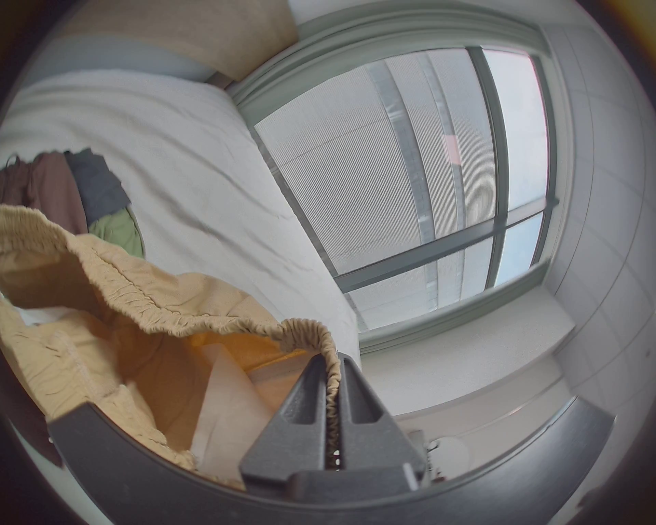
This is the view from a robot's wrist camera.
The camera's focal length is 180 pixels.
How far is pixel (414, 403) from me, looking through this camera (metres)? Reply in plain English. In camera coordinates, pixel (414, 403) has a depth of 1.43 m.
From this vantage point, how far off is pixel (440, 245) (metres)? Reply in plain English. From the viewpoint of this photo, pixel (440, 245) is 1.34 m away.
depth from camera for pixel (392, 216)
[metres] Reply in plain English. Seen from the camera, pixel (392, 216) lies at a depth of 1.26 m.
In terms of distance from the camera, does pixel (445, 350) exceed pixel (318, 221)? yes
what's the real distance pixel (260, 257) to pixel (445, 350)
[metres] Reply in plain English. Between pixel (260, 257) and pixel (445, 350), the distance is 2.18 m.
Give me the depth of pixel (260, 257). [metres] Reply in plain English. Judging by eye, pixel (260, 257) is 0.57 m from the camera.
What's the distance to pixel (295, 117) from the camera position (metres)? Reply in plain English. Looking through the camera, pixel (295, 117) is about 0.84 m away.
